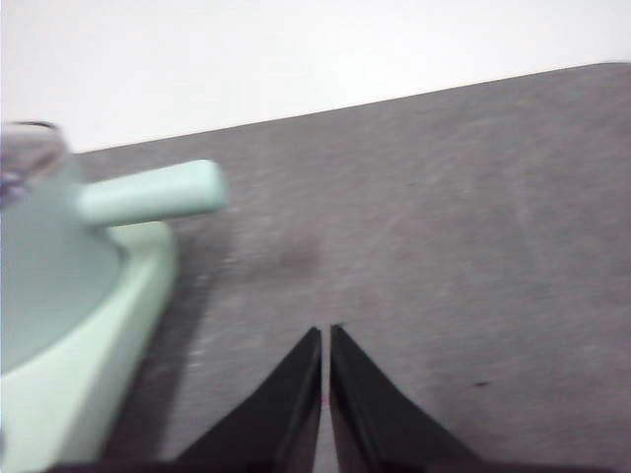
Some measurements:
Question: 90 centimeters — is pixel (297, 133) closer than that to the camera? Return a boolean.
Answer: True

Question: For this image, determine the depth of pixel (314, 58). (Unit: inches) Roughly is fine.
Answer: Roughly 26 inches from the viewpoint.

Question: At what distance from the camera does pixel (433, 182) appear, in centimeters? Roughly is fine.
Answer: That's 44 centimeters.

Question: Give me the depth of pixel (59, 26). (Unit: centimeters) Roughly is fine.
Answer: The depth is 63 centimeters.

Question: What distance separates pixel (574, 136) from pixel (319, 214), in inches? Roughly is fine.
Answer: I get 11 inches.

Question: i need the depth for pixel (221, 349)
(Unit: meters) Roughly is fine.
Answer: Depth: 0.30 meters.

